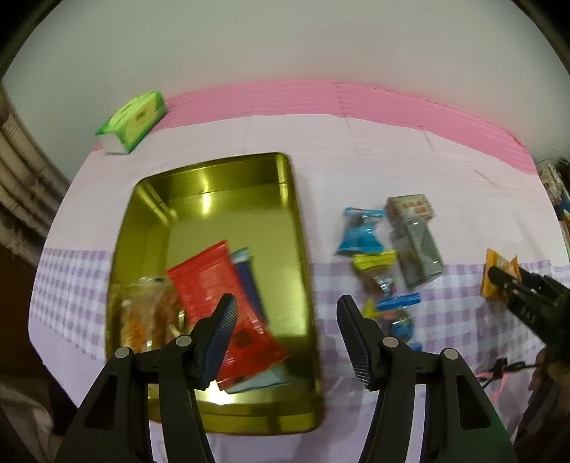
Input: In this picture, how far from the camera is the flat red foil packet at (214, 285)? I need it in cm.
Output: 16.5
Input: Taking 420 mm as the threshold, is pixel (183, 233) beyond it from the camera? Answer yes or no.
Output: No
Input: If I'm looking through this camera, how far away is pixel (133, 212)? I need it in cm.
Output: 19.2
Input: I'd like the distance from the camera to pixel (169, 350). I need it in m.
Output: 0.065
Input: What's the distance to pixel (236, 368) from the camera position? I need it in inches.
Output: 5.4
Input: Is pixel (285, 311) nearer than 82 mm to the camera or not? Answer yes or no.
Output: No
